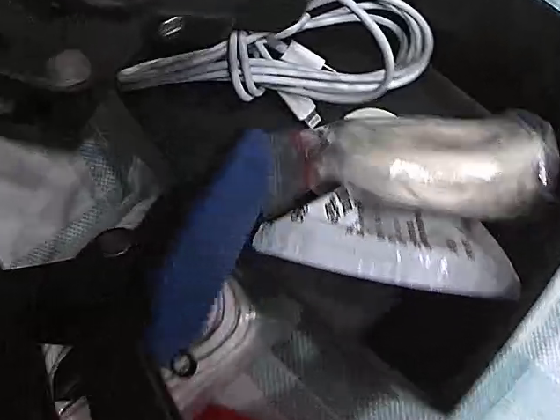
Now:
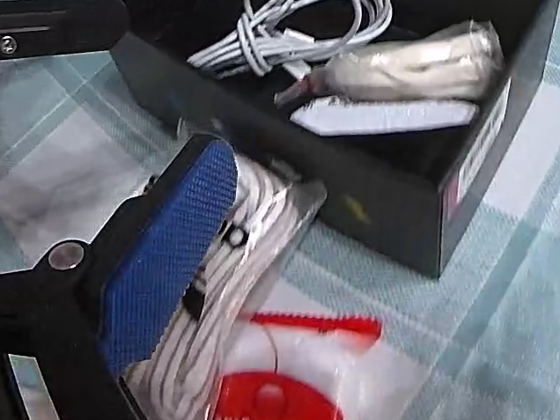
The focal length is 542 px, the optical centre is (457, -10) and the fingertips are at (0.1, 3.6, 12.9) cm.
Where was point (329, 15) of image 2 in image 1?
[351, 36]
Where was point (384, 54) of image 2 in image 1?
[411, 150]
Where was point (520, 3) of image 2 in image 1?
out of view
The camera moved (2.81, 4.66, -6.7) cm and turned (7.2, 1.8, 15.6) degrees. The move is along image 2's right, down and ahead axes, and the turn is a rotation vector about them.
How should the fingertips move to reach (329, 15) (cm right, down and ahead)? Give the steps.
Same point in image 1: (351, 36)
Lens distortion: small
Without the rotation = (351, 36) rotated by (-7.2, -1.8, -15.6) degrees = (357, 136)
Shift in y = 136 - 15 = 121 px
Pixels from centre = 136 - (-10) = 146 px
Depth = (focal length * move down - pixels from centre * move ahead) / shift = (542 * 4.66 - 146 * (-6.7)) / 121 = (2525.72 - (-978.2)) / 121 = 3503.92 / 121 = 29.0 cm
Right of the camera ≈ -7.0 cm
Down from the camera ≈ 1.3 cm
From the fingertips = (right, down, depth) - fingertips = (-7.0, 1.3, 29.0) - (0.1, 3.6, 12.9) = (-7.1, -2.3, 16.1) cm
If I closed now, would that point be between the fingertips? no
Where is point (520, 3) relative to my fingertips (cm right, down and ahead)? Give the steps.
Same point in image 1: out of view, so can't triangulate
Depth by eye ≈ 25.4 cm
Right of the camera = (x - centre x) * depth / focal length = (520 - 457) * 25.4 / 542 = 3.0 cm
Down from the camera = (y - centre y) * depth / focal length = (3 - (-10)) * 25.4 / 542 = 0.6 cm
From the fingertips = (right, down, depth) - fingertips = (3.0, 0.6, 25.4) - (0.1, 3.6, 12.9) = (2.9, -3.0, 12.5) cm
If I closed now, would that point be between the fingertips? no
